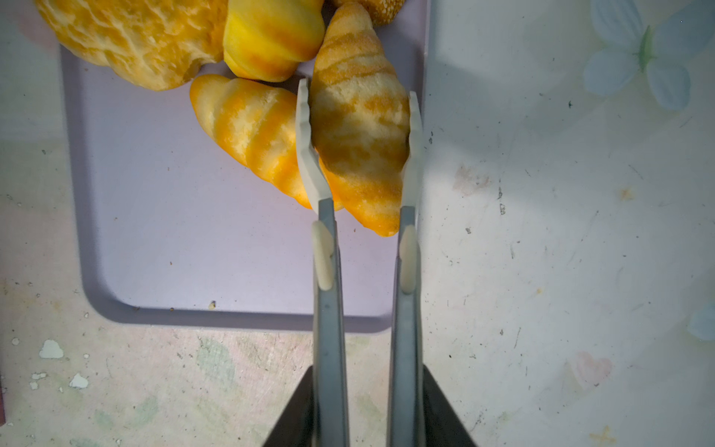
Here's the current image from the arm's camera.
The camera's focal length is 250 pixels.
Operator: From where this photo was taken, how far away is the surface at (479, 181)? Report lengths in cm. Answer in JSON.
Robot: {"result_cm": 20.9}
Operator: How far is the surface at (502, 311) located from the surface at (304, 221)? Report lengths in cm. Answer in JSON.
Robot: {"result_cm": 18.5}
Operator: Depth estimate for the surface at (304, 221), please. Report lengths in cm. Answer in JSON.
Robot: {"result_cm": 20.6}
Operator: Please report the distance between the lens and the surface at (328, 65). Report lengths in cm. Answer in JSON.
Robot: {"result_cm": 13.9}
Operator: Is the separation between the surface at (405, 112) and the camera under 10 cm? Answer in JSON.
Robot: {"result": false}
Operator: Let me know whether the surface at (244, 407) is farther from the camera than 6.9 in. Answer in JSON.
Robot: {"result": true}
